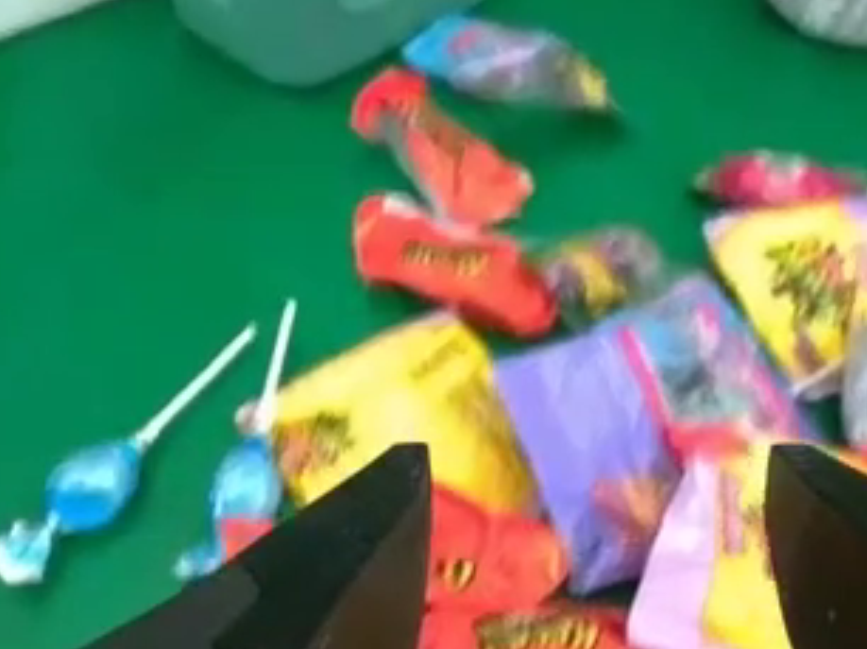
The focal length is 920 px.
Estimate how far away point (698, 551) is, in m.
0.23
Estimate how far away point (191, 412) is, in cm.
27.4
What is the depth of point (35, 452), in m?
0.26
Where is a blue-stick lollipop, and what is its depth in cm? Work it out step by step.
Location: (94, 477)
Edge pixels: (0, 577), (251, 327)
Span in pixels = sqrt((251 - 0)^2 + (577 - 327)^2) = 354 px
True span: about 10.1 cm
Distance = focal length * true span / span in pixels = 920 * 10.1 / 354 = 26.2 cm
